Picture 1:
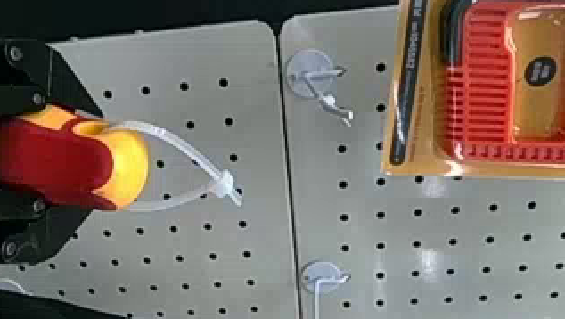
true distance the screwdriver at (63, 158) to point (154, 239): 22 centimeters
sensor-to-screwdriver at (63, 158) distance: 11 centimeters
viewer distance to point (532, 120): 21 centimeters
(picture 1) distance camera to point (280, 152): 30 centimeters
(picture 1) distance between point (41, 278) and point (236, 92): 25 centimeters
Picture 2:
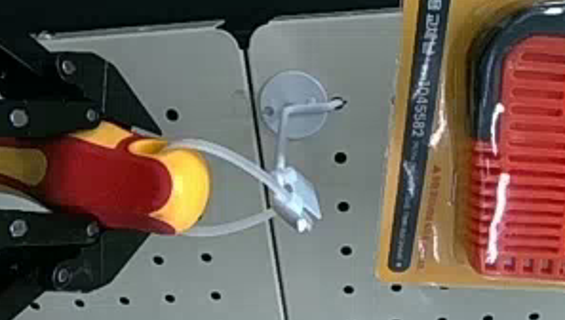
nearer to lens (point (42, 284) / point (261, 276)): point (42, 284)
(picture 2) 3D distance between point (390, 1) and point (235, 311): 20 centimeters
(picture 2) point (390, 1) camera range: 20 centimeters
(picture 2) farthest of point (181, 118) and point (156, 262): point (156, 262)
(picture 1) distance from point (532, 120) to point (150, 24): 25 centimeters
